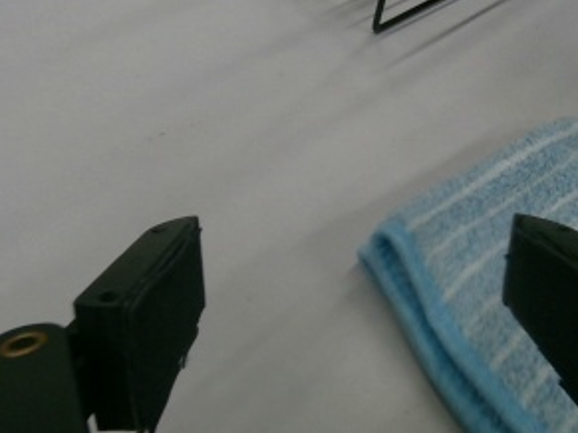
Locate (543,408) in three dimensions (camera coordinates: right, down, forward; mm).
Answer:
(82, 62, 135)

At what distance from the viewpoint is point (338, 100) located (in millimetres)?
229

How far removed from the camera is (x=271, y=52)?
0.798 ft

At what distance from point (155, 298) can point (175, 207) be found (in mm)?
118

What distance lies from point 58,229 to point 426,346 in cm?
15.1

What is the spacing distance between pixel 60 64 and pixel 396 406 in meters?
0.23

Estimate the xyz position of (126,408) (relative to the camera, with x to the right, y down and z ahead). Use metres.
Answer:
(-0.026, 0.030, 0.069)

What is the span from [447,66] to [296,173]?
12.3 cm

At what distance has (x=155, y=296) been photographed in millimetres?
75

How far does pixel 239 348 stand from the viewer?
160 millimetres

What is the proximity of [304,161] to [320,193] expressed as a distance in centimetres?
1.9

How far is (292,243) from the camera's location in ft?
0.60

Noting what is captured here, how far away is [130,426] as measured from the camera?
7.0 cm

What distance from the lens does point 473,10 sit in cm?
28.1

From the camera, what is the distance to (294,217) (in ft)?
0.62

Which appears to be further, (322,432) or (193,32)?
(193,32)

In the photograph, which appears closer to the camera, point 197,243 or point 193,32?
point 197,243

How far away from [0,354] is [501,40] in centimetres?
30.0

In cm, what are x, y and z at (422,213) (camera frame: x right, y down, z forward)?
(5.0, -0.1, 16.1)

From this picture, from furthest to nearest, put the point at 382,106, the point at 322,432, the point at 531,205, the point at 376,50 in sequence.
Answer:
the point at 376,50 → the point at 382,106 → the point at 531,205 → the point at 322,432

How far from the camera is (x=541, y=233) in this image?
8.5 cm

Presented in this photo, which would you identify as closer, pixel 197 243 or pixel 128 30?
pixel 197 243

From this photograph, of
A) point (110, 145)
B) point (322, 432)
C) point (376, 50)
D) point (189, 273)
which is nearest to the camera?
point (189, 273)
